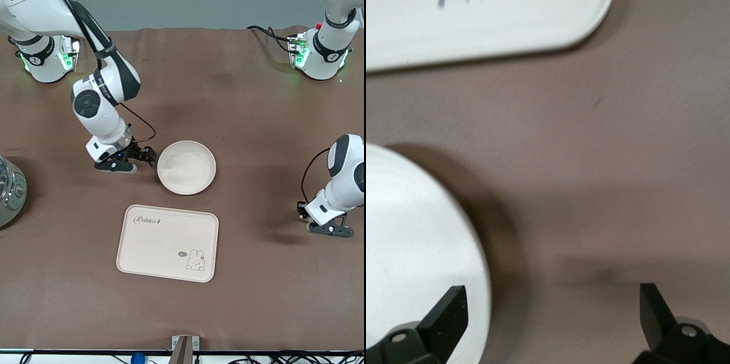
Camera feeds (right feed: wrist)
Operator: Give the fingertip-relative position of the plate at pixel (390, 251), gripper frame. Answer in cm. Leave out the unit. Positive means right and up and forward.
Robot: [-12.6, +0.2, +5.6]
